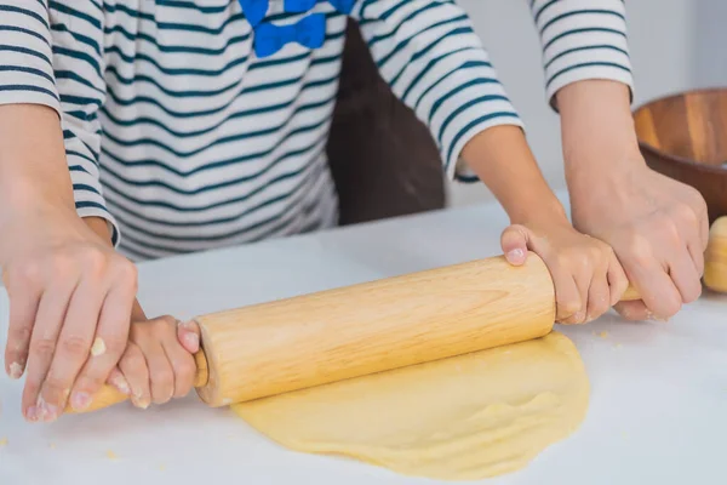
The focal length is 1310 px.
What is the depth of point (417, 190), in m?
1.550
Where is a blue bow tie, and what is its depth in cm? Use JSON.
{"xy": [290, 34], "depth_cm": 115.2}
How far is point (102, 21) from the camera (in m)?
1.047
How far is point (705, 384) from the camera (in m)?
0.927
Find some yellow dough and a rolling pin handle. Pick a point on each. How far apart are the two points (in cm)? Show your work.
Yellow dough: pixel (439, 412), depth ≈ 89.5 cm
Rolling pin handle: pixel (119, 397), depth ≈ 87.0 cm
Difference in the image plane ≈ 21.4 cm
Depth difference = 89.5 − 87.0 = 2.5 cm
Distance = √(difference in the image plane² + depth difference²) = √(21.4² + 2.5²) = 21.5 cm
